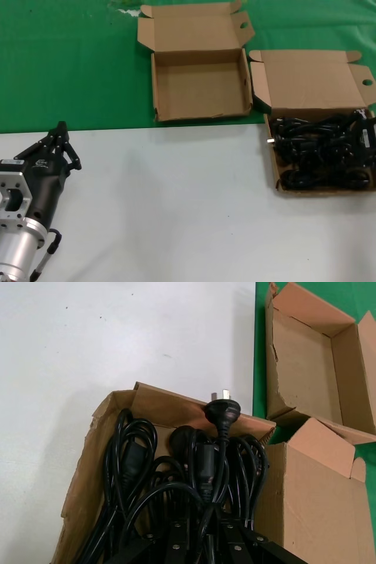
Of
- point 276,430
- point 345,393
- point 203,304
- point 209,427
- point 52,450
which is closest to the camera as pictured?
point 52,450

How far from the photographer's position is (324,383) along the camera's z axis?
0.43 meters

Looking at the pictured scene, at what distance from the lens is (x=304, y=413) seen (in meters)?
0.30

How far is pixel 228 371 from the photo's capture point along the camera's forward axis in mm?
349

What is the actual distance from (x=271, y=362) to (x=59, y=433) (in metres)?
0.29

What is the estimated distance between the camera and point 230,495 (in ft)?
0.85

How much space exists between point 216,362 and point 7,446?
27.3 centimetres

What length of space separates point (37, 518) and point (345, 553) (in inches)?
14.80

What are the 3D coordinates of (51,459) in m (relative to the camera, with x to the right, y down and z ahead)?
(-0.135, 0.034, 0.224)

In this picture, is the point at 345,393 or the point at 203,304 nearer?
the point at 203,304

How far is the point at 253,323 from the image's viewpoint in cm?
40.4

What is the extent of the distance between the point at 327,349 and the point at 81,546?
1.737 ft

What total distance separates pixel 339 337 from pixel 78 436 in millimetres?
511

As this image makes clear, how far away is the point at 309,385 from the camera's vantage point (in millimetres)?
408

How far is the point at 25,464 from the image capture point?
21.4cm

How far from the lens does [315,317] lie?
436mm

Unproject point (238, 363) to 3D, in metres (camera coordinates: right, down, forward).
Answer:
(0.078, -0.095, 0.361)

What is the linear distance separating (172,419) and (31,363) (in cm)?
16.1

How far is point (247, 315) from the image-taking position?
40.5 centimetres

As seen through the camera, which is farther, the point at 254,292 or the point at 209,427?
the point at 254,292

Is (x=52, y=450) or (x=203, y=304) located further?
(x=203, y=304)

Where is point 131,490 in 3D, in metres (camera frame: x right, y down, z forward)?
(-0.057, 0.065, 0.224)

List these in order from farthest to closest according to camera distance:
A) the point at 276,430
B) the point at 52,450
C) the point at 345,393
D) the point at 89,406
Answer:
the point at 345,393, the point at 276,430, the point at 89,406, the point at 52,450
